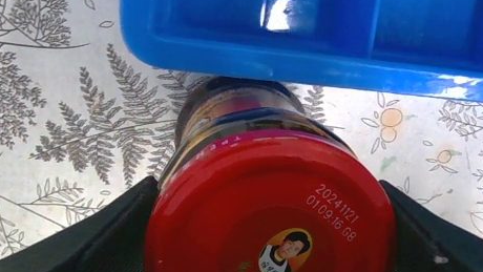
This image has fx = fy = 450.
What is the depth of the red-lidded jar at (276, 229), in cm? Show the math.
Real size ≈ 6.2 cm
Edges: (159, 196), (393, 262)
Size in the image = sqrt((393 - 159)^2 + (262 - 196)^2) = 243 px
Depth = focal length * real size / size in the image = 450 * 6.2 / 243 = 11.5 cm
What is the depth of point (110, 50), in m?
0.222
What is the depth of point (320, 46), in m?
0.228
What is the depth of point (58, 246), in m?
0.090
